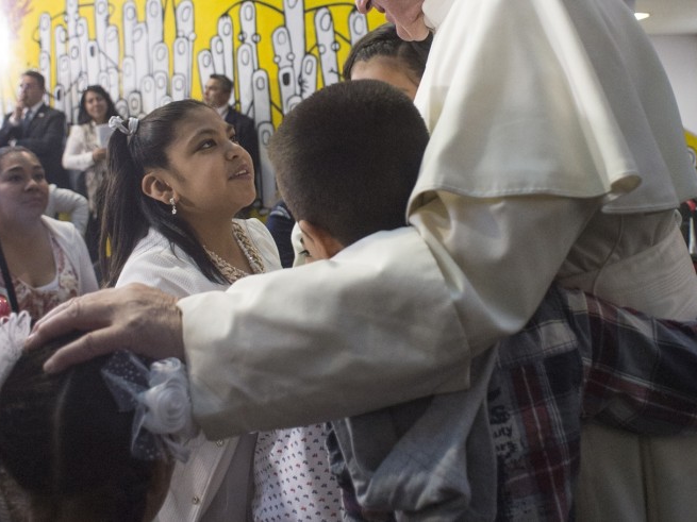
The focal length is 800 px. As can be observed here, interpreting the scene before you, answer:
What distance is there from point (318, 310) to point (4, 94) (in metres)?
11.0

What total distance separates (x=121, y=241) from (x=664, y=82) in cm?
151

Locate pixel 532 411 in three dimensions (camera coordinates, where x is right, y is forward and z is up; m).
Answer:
(0.25, 1.08, -0.21)

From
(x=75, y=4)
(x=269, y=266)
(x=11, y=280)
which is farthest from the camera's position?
(x=75, y=4)

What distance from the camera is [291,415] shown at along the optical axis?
1.04 meters

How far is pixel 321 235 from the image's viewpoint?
1.14 metres

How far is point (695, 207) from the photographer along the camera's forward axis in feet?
24.7

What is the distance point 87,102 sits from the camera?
340 inches

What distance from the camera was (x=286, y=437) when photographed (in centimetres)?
148

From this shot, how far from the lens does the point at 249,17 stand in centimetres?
796

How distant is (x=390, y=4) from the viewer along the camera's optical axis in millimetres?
1724

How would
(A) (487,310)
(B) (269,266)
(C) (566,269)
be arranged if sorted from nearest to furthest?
(A) (487,310), (C) (566,269), (B) (269,266)

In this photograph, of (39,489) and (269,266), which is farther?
(269,266)

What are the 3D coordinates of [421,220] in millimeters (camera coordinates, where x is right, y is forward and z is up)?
(96, 1050, 53)

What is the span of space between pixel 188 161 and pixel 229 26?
20.6 ft

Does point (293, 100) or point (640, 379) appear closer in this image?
point (640, 379)

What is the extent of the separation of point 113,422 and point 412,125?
0.56 m

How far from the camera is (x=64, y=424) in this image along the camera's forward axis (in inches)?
39.1

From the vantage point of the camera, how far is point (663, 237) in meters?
1.29

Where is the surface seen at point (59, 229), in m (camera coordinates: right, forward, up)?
(-1.41, 3.90, 0.16)

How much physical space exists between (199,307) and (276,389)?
0.15 metres

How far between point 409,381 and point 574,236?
31 centimetres

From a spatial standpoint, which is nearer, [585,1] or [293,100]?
[585,1]
